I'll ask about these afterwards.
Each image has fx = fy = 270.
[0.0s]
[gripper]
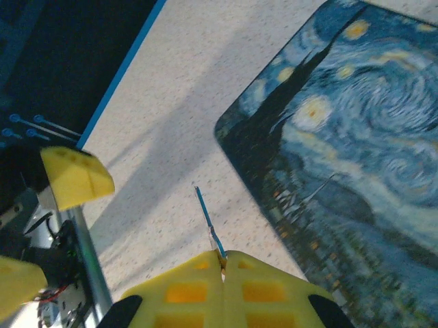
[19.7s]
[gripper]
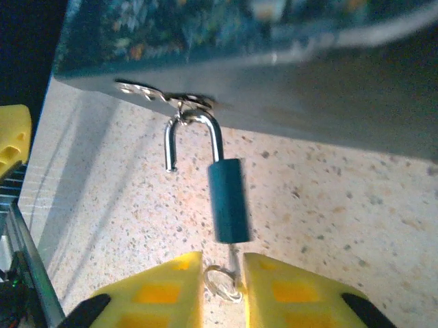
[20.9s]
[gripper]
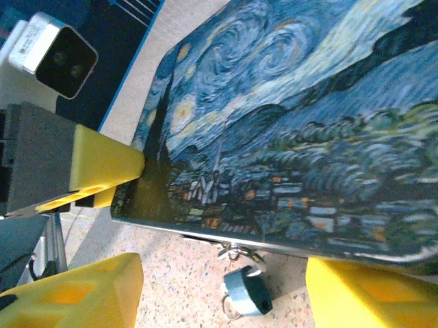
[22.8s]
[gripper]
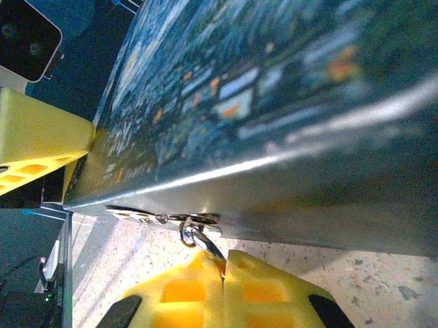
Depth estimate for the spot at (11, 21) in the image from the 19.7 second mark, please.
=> Depth: 53.8 centimeters.
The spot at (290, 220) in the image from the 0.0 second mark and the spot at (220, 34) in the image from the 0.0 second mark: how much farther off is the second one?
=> Depth difference is 24.3 centimeters.
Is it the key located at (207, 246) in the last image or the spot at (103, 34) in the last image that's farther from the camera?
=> The spot at (103, 34) in the last image is the farther one.
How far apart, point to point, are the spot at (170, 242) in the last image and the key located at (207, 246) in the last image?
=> Estimated: 10.4 centimeters.
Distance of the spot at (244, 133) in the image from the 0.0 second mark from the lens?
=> Roughly 18.8 centimeters from the viewpoint.
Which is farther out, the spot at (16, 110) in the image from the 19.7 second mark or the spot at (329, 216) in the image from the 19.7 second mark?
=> The spot at (16, 110) in the image from the 19.7 second mark, by depth.
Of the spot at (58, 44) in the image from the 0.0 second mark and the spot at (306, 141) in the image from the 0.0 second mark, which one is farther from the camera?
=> The spot at (58, 44) in the image from the 0.0 second mark sits farther back.
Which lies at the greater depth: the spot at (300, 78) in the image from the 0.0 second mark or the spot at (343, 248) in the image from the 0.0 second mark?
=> That would be the spot at (300, 78) in the image from the 0.0 second mark.
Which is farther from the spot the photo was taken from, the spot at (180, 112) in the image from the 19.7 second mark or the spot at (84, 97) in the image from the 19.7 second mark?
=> The spot at (84, 97) in the image from the 19.7 second mark is the more distant one.
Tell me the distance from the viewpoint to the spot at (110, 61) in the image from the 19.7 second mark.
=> 9.0 centimeters.
